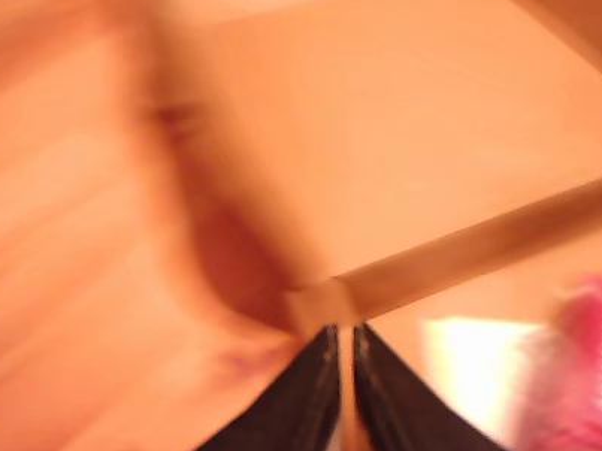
The point at [577, 277] lies at roughly 0.33 metres from the camera.
The estimated depth of the point at [393, 339] from the camera is 0.31 metres.
From where the picture was taken, the point at [17, 211] is about 0.34 metres away.
The 3D distance between the point at [393, 339] and the point at [569, 20] comes to 0.20 metres.
Between the point at [115, 191] and the point at [17, 211], the distance is 0.05 metres.
The depth of the point at [569, 20] is 0.36 metres.
As the crow flies, the point at [124, 11] to the point at [531, 423] is 0.31 metres.
